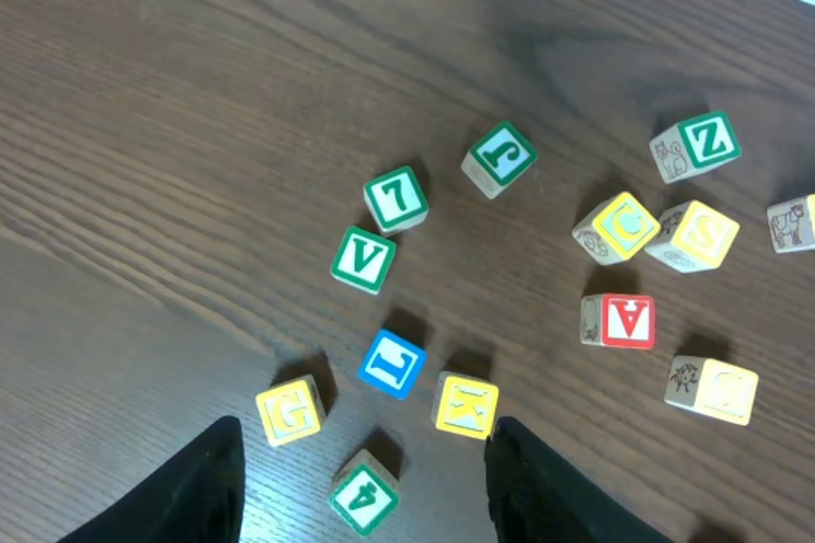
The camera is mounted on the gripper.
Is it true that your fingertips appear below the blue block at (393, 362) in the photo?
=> Yes.
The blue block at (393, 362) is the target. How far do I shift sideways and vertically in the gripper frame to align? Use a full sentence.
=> The sideways and vertical offset from the gripper's axis to the blue block at (393, 362) is 0.7 inches right and 3.6 inches down.
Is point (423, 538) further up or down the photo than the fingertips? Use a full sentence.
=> Point (423, 538) is further down in the photo.
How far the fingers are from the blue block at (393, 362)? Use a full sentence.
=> The distance separating the blue block at (393, 362) from the fingertips is 7.0 inches.
